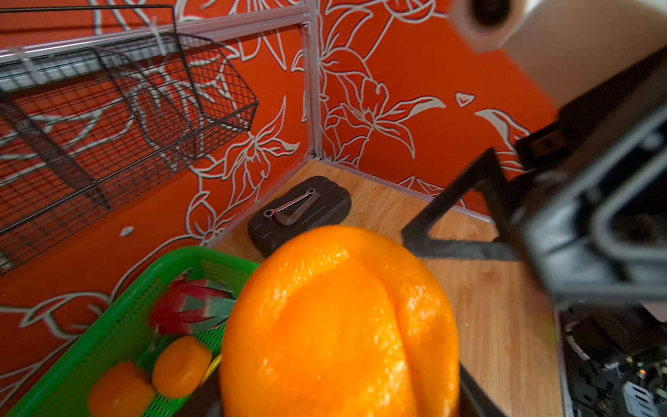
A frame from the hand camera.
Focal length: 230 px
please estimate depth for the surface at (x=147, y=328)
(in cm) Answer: 39.9cm.
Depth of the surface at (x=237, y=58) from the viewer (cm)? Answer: 50.2cm.
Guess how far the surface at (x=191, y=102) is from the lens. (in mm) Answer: 443mm.
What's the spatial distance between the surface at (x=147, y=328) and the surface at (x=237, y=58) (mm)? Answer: 513mm.
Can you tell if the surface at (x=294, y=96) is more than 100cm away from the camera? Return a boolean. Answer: False
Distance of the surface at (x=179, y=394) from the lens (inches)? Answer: 13.1in.
